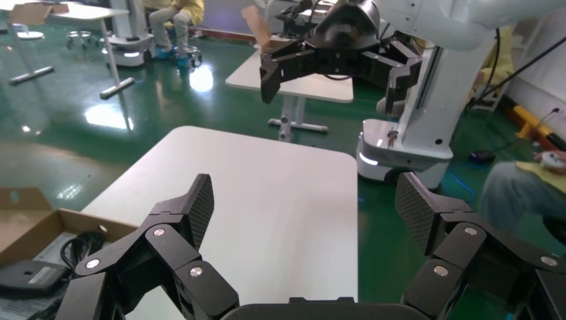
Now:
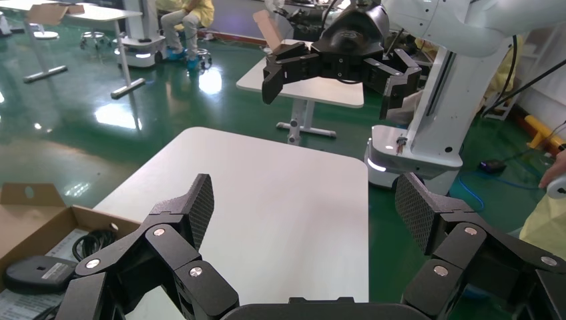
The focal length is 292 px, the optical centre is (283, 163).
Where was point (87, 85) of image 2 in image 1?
[75, 86]
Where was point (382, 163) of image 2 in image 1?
[373, 157]
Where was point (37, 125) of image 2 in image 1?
[25, 128]
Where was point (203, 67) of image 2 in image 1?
[194, 65]
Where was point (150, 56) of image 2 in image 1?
[139, 55]
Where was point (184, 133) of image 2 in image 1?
[174, 132]
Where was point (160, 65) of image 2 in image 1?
[149, 63]
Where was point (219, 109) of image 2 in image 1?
[211, 106]
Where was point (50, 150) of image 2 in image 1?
[39, 152]
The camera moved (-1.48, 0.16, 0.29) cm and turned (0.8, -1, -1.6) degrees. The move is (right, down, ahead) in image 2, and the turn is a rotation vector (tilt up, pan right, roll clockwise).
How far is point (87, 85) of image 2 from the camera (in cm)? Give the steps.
Match in image 1: (75, 86)
Lens distortion: small
Corrected for the turn = (75, 86) rotated by (-0.8, 1, 1.6) degrees = (85, 86)
Disparity in x = 85 − 87 = -2 px, too small to triangulate
Estimated depth ≈ 303.9 cm
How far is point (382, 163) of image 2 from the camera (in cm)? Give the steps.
Match in image 1: (373, 157)
Lens distortion: small
Corrected for the turn = (373, 157) rotated by (-0.8, 1, 1.6) degrees = (379, 164)
Disparity in x = 379 − 382 = -3 px, too small to triangulate
Estimated depth ≈ 192.0 cm
